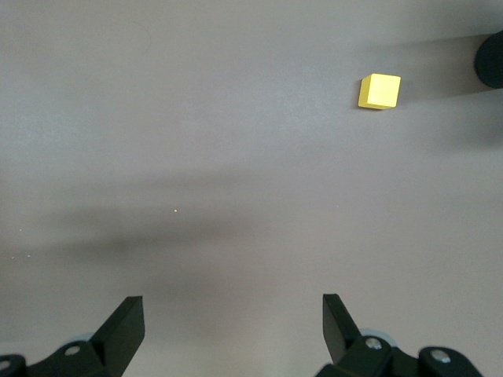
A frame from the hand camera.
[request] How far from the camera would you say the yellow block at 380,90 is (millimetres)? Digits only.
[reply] 504
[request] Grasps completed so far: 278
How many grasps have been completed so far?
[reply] 278 grasps
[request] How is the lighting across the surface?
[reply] Soft, with blurry shadows
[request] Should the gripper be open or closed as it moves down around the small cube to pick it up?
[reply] Open
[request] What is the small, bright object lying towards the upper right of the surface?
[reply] It is a yellow block shaped like a cube.
